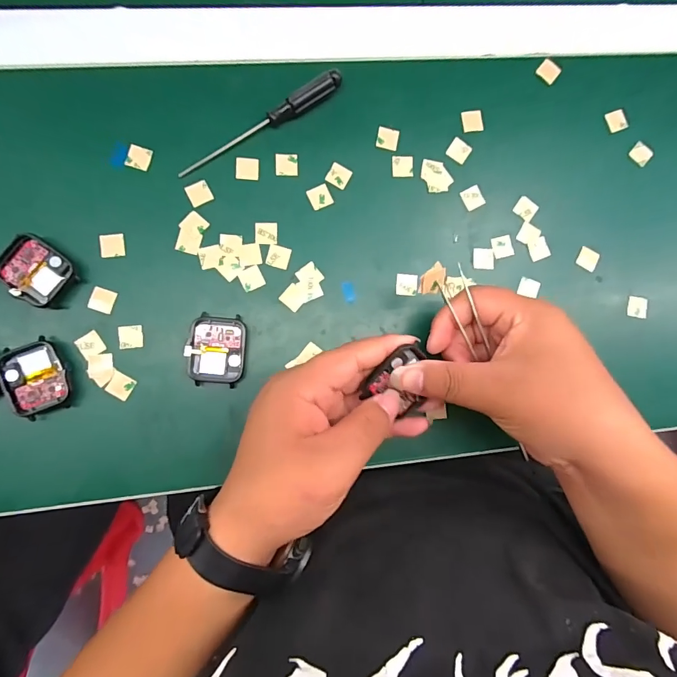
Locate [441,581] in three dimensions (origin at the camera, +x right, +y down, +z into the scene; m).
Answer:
(0.060, 0.142, 0.238)

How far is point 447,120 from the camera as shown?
30.9cm

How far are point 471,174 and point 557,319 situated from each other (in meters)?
0.14

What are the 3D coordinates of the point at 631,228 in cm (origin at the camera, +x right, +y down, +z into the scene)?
(23.0, -8.7, 32.2)

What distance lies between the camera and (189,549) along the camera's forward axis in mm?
219

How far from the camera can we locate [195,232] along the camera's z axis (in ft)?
0.94

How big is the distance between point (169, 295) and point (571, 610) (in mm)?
306

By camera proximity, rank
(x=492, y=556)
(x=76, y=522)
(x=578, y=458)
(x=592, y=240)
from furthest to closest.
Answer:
1. (x=76, y=522)
2. (x=592, y=240)
3. (x=492, y=556)
4. (x=578, y=458)

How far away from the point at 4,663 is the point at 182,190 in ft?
1.84

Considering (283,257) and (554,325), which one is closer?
(554,325)

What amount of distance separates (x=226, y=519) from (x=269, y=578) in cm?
4.5

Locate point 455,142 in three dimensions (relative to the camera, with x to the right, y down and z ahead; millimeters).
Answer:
(88, -148, 309)

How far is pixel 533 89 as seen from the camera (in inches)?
12.51

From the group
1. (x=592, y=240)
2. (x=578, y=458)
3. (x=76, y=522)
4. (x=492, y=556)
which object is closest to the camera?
(x=578, y=458)

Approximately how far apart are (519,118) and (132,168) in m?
0.29

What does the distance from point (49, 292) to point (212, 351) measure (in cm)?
11.1

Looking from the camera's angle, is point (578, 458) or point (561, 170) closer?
point (578, 458)

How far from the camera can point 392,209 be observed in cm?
30.3

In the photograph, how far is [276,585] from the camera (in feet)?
0.77

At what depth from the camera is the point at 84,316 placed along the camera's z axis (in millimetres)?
276

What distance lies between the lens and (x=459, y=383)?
23.4 centimetres

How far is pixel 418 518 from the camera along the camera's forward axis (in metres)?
0.27
